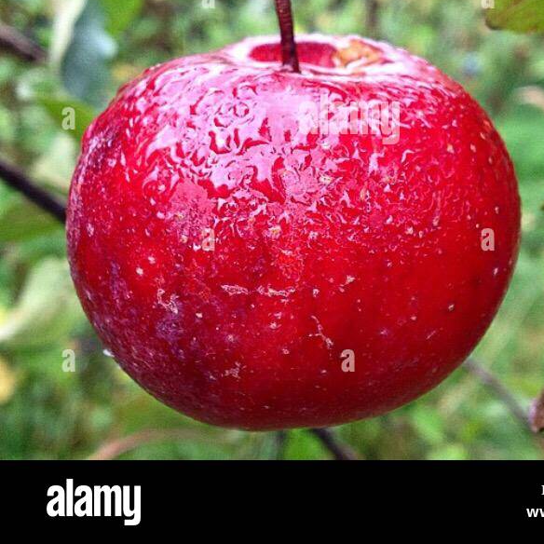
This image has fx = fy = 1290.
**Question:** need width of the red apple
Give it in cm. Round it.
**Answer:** ~7 centimeters

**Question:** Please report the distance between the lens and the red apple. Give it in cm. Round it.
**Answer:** ~20 centimeters

